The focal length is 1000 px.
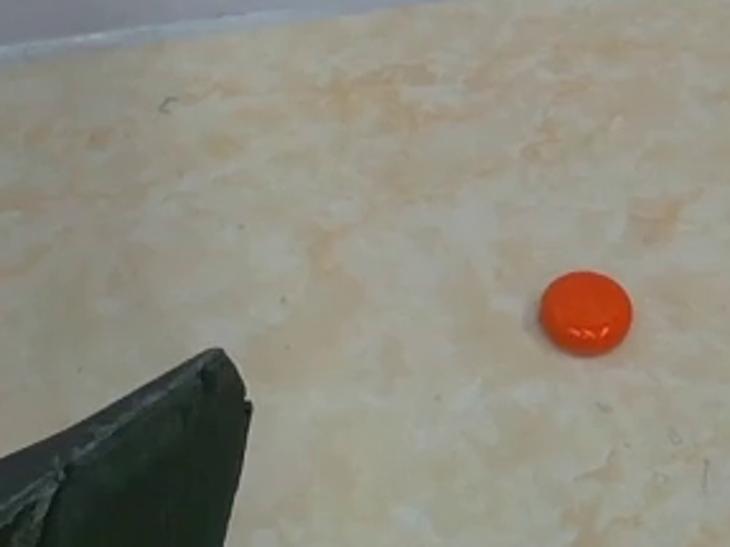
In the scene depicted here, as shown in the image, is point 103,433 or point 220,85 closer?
point 103,433

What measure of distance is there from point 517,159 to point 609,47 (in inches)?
5.57

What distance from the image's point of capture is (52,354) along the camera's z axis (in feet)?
1.74

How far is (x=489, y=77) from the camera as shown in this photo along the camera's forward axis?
66.8cm

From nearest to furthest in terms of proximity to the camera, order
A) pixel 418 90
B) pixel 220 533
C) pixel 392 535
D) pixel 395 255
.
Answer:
pixel 220 533, pixel 392 535, pixel 395 255, pixel 418 90

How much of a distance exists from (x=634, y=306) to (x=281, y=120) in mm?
255

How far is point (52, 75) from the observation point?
68.0cm

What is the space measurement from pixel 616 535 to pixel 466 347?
4.96 inches

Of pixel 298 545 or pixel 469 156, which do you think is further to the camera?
pixel 469 156

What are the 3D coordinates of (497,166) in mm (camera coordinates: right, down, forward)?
(82, -66, 610)

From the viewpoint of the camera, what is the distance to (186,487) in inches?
5.06

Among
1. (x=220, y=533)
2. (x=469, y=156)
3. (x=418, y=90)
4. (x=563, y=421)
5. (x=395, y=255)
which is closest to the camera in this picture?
(x=220, y=533)

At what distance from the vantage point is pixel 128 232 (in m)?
0.58

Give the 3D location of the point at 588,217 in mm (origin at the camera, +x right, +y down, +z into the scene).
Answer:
(133, -33, 578)

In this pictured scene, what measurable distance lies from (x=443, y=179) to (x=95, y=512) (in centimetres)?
51.3

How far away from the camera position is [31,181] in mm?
613

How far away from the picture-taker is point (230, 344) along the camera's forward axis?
0.53 metres

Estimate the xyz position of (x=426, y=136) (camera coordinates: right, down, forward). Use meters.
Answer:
(0.039, -0.087, 0.630)

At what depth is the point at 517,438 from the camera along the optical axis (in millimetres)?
482

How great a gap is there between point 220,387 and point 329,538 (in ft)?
1.08

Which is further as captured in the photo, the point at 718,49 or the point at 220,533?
the point at 718,49

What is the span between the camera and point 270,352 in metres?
0.52

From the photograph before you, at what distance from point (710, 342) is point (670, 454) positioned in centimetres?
7.6
